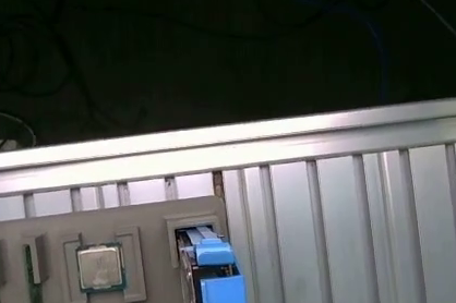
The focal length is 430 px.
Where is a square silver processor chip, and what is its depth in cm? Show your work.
Pixel: (99, 262)
Edge pixels: (78, 270), (122, 265)
Span in pixels = sqrt((122 - 78)^2 + (270 - 265)^2) = 44 px
Actual span ≈ 3.4 cm
Distance = focal length * actual span / span in pixels = 430 * 3.4 / 44 = 33.2 cm
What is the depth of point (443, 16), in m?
1.21
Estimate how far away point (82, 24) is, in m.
1.20
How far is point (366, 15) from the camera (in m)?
1.21
